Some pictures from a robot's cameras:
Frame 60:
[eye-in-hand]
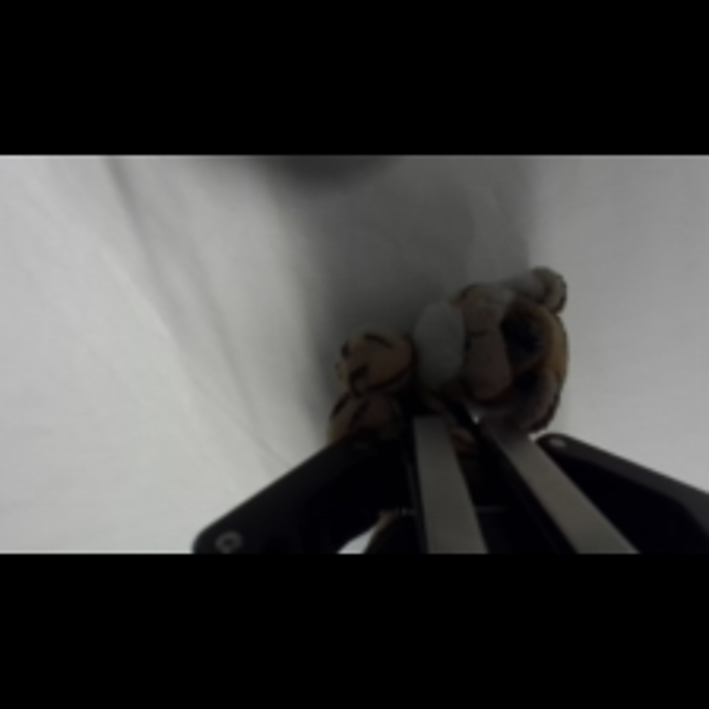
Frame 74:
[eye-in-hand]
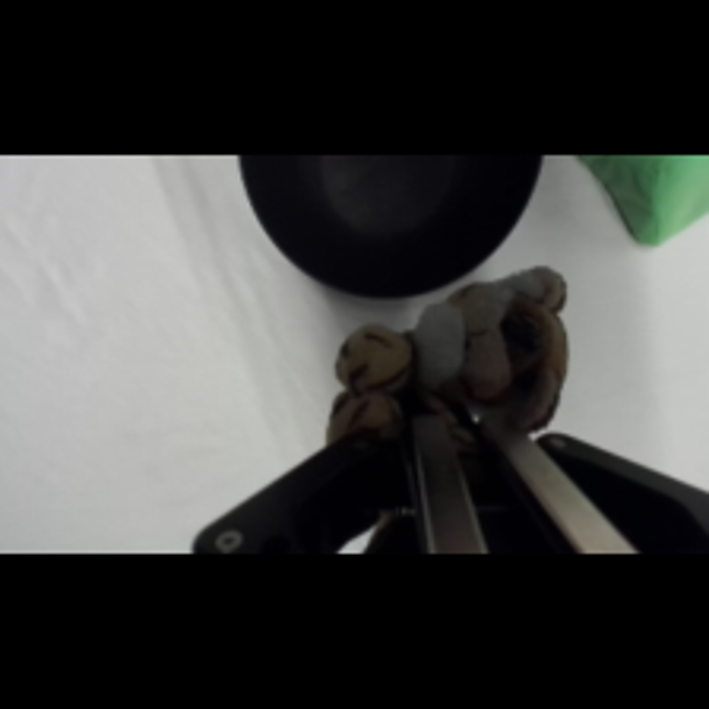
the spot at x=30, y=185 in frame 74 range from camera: 294 millimeters
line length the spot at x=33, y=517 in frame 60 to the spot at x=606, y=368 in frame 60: 340 millimeters
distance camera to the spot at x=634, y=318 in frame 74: 295 millimeters
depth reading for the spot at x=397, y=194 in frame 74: 280 millimeters
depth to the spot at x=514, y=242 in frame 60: 177 millimeters
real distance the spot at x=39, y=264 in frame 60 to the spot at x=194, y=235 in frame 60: 81 millimeters
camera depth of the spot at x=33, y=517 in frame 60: 235 millimeters
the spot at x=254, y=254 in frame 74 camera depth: 298 millimeters
